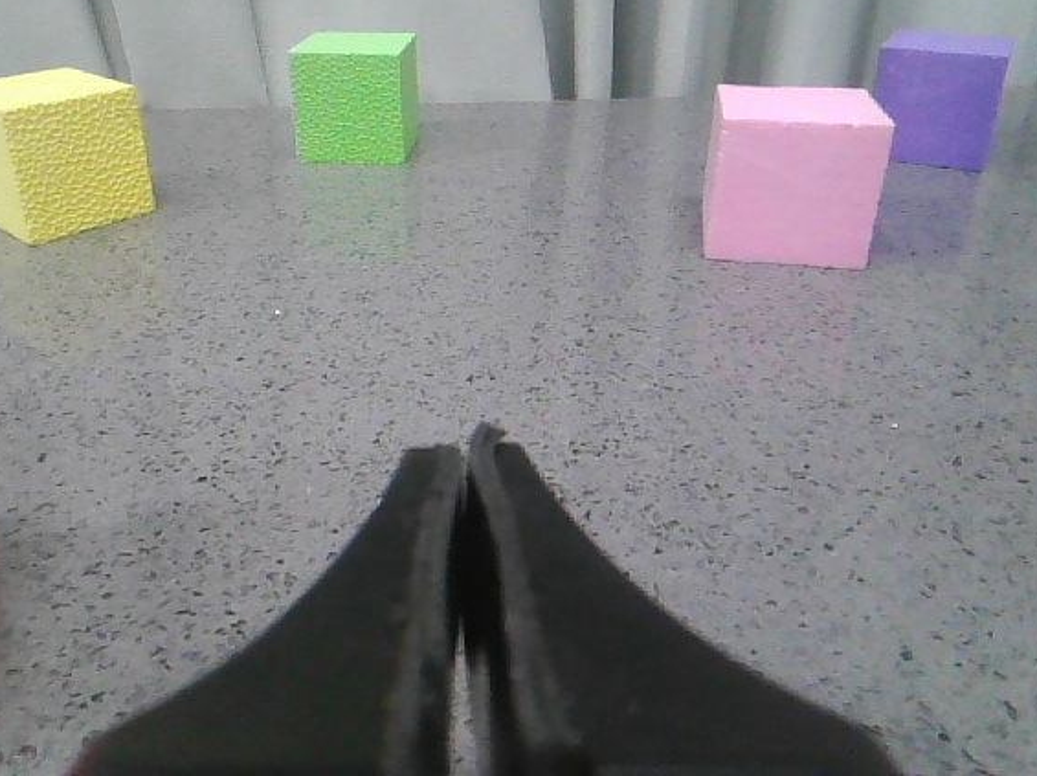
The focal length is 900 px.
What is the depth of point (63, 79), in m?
0.418
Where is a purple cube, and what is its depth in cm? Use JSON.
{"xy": [940, 79], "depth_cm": 46.7}
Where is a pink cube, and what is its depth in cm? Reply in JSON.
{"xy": [797, 160], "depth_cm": 35.1}
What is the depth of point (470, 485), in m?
0.111
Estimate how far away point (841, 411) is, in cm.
27.2
